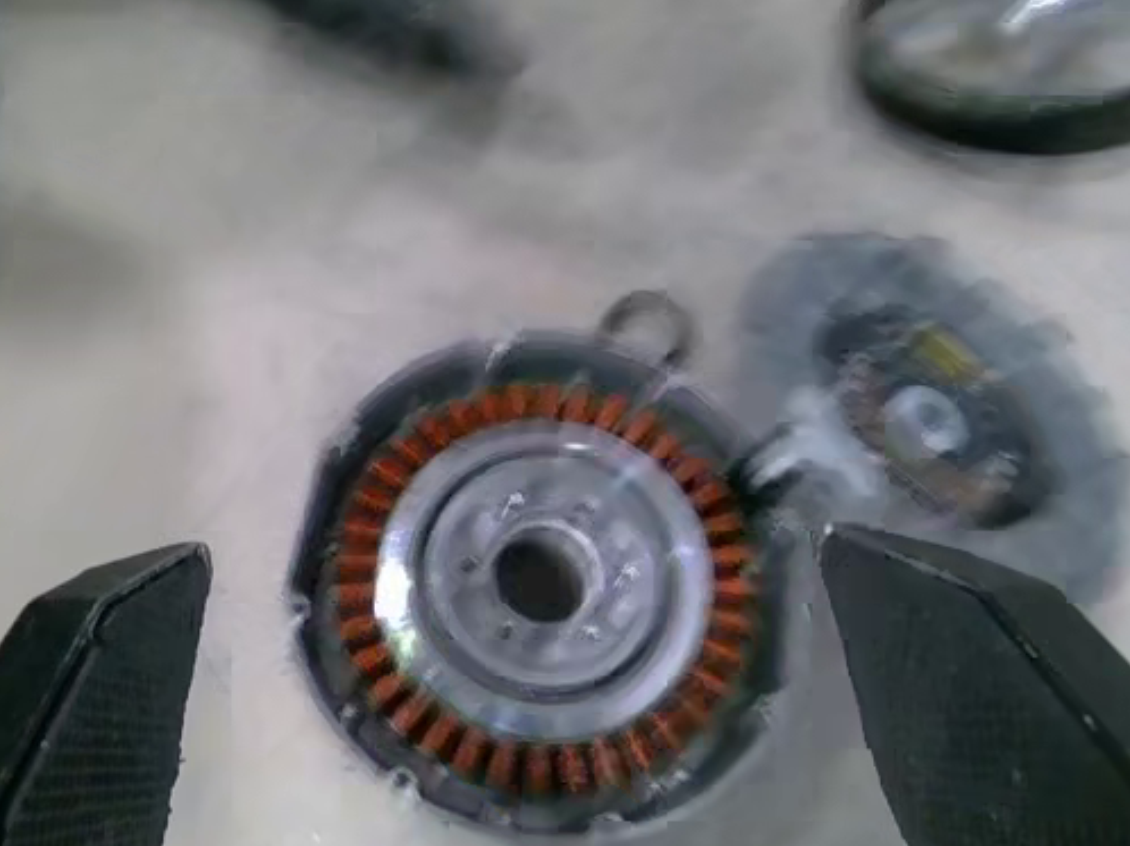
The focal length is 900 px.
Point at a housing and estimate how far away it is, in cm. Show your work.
Pixel: (543, 574)
Edge pixels: (475, 342), (617, 828)
Apparent size = sqrt((617 - 475)^2 + (828 - 342)^2) = 506 px
True size: about 10.3 cm
Distance from the camera = focal length * true size / apparent size = 900 * 10.3 / 506 = 18.3 cm
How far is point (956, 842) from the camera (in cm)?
7.6
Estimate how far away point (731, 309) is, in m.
0.203
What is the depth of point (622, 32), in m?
0.238
